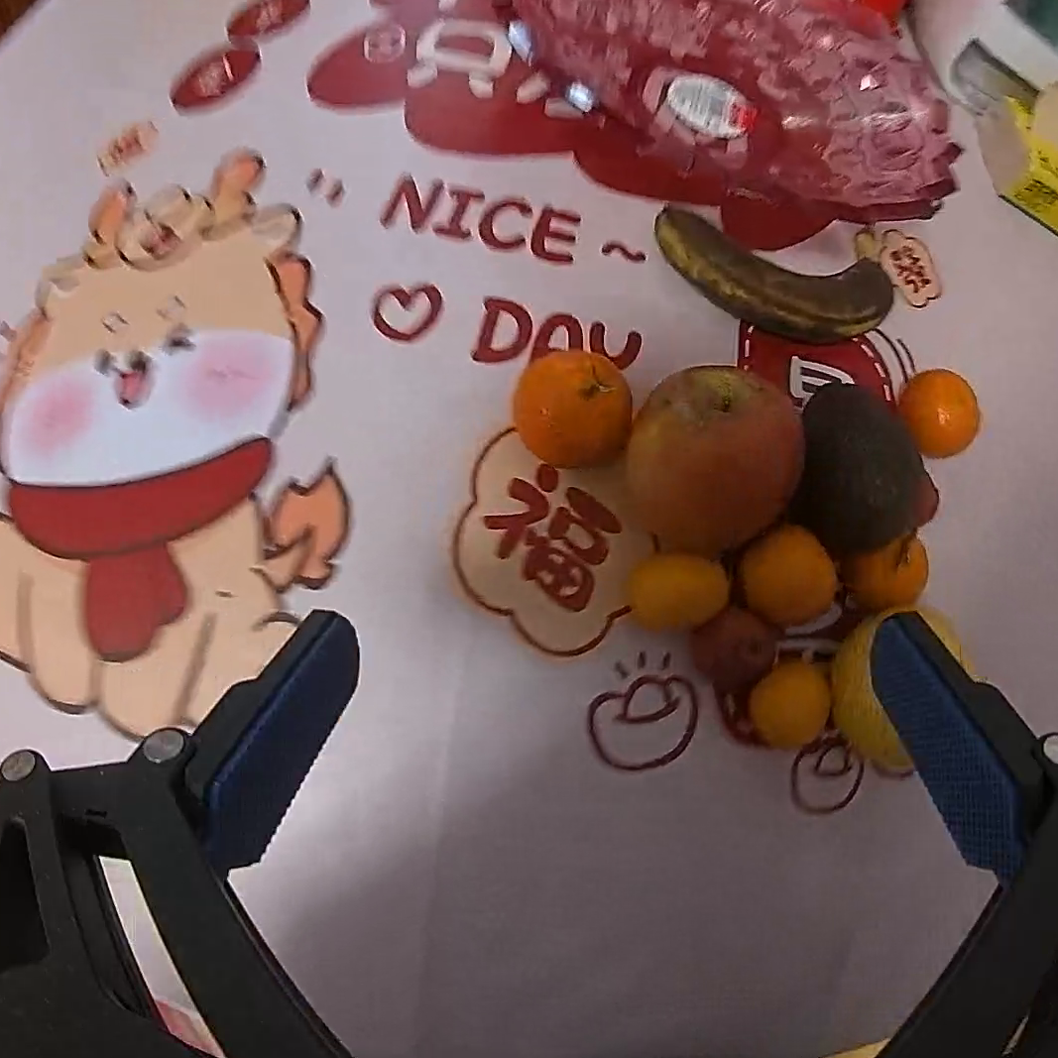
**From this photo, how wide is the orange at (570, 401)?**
about 4.4 cm

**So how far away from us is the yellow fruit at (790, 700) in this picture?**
about 20.8 cm

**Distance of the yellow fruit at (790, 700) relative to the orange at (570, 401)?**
about 13.9 cm

